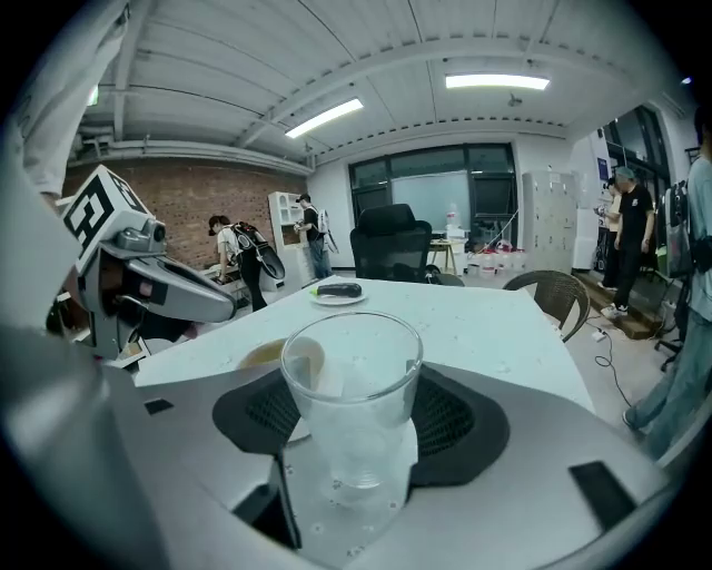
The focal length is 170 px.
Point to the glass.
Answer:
[350,402]

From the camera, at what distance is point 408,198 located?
3389 mm

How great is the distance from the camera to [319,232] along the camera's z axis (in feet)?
9.400

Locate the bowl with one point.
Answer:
[273, 357]

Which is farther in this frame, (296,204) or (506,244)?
(296,204)

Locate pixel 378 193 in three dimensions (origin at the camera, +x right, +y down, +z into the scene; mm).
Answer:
(497, -1984, 3651)

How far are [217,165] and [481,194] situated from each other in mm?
4875

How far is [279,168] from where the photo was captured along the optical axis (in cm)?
313.1

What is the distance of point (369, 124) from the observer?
2.455m

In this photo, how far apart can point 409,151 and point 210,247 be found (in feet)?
13.906

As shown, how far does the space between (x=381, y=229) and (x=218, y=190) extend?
9.796 ft

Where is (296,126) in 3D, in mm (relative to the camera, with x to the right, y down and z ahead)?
(-858, -2155, 1829)

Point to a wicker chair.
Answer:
(545, 295)

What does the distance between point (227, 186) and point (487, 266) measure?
15.409 ft

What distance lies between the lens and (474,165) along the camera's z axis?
258.2cm

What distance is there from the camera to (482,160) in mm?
2481

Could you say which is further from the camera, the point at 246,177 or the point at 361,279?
the point at 246,177

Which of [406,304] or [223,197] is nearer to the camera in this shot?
[406,304]

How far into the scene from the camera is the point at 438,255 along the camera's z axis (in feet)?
8.322

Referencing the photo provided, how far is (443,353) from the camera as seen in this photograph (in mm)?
243
